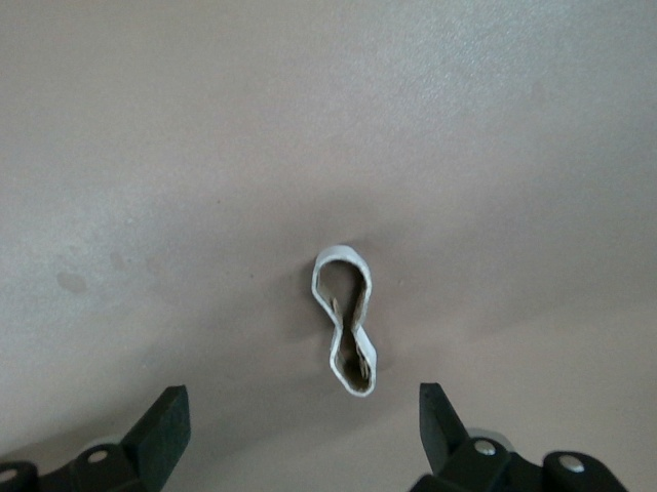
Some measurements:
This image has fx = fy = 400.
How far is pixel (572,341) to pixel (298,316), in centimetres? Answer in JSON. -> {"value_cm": 13.9}
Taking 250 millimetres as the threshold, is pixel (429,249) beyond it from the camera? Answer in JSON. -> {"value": false}
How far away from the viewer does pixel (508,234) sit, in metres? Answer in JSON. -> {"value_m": 0.188}
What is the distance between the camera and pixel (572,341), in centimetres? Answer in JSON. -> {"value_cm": 20.0}
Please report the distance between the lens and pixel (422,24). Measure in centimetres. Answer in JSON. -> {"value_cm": 16.7}
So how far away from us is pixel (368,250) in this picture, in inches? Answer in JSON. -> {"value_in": 7.5}
